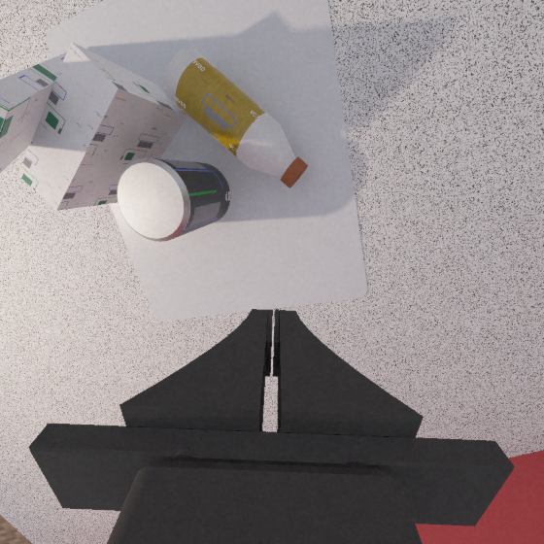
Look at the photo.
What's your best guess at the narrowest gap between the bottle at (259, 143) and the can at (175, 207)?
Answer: About 3.0 cm
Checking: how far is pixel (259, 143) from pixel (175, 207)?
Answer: About 10.2 cm
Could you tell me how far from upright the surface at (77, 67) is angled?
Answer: About 90 deg
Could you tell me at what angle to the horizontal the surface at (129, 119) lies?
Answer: About 90 deg
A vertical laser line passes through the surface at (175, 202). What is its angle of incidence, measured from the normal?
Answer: About 0 deg
